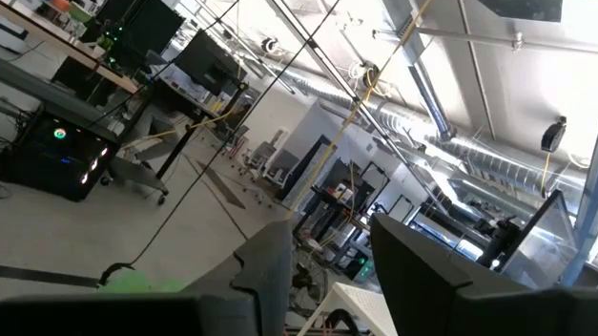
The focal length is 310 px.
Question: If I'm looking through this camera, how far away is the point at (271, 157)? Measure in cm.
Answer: 459.9 centimetres.

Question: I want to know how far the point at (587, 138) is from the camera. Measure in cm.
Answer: 262.2 centimetres.

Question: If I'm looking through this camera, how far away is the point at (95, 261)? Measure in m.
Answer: 1.627 metres.

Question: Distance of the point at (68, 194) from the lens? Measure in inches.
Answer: 77.6 inches.

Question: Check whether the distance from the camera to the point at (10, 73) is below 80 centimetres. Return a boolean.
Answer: False

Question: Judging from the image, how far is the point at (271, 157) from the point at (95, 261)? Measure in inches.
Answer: 122.7 inches.

